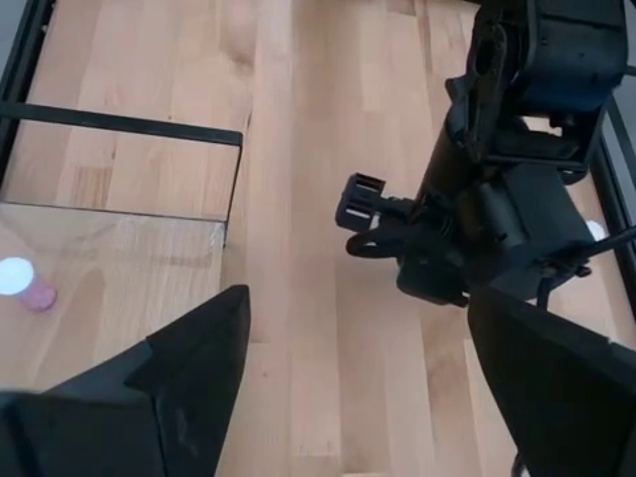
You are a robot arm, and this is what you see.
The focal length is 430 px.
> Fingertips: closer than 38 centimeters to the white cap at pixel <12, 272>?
Yes.
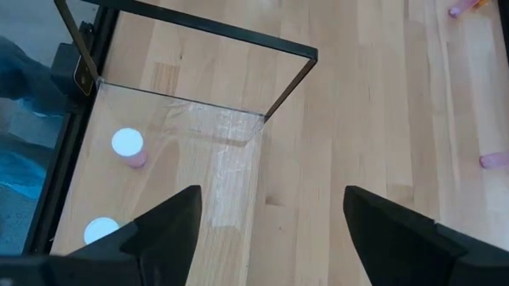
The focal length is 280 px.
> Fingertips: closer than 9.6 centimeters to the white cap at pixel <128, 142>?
No.
